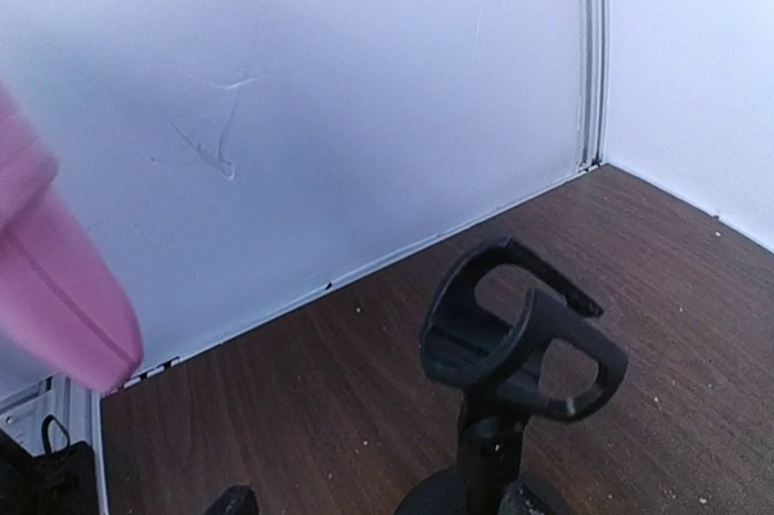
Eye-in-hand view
the pink microphone left/right of gripper: left
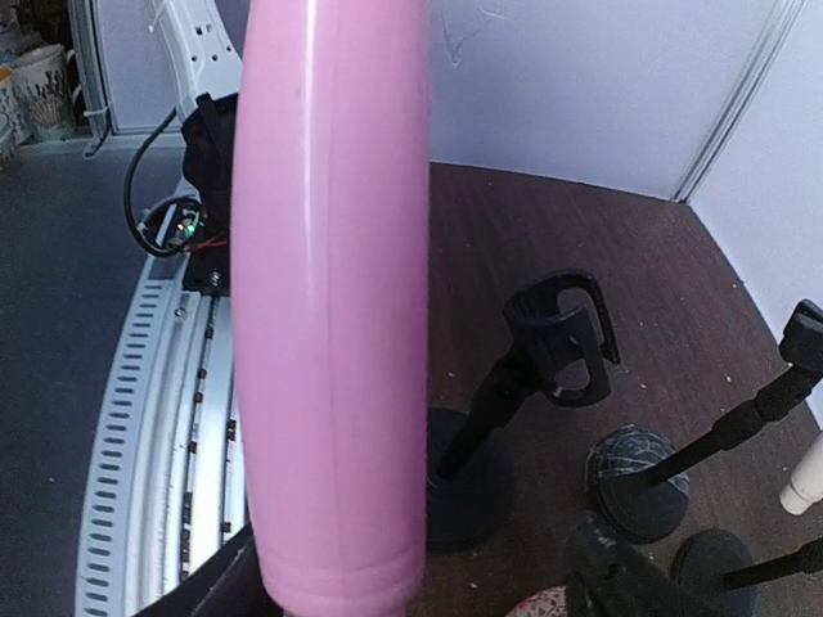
the pink microphone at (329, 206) left/right of gripper: left
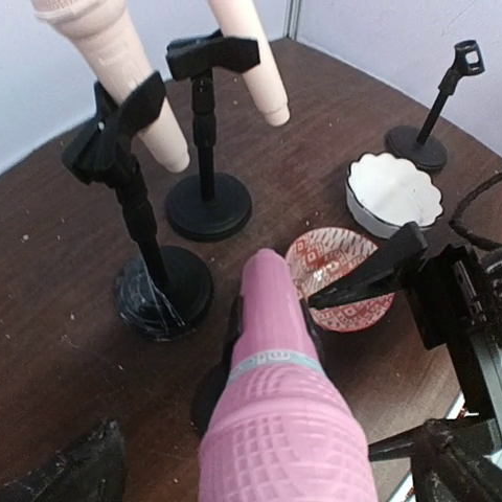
the red patterned dish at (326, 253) left/right of gripper: right
